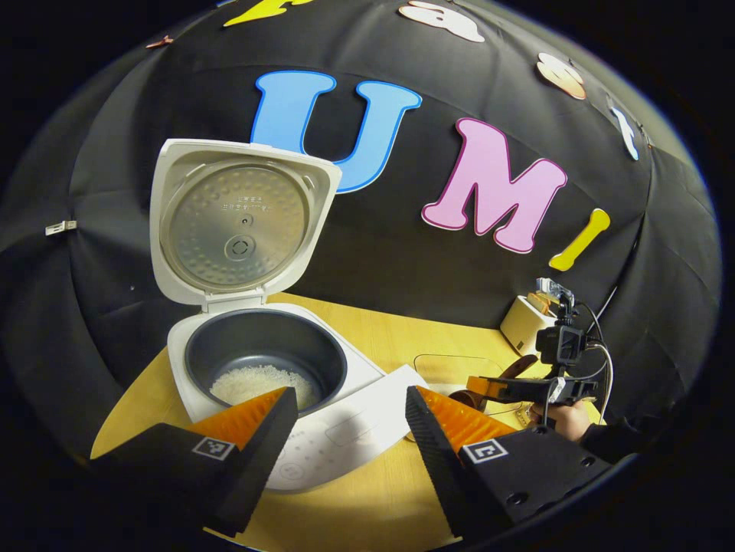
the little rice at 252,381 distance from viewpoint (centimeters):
31.9
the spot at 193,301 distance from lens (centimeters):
27.9
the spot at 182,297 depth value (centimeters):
26.3
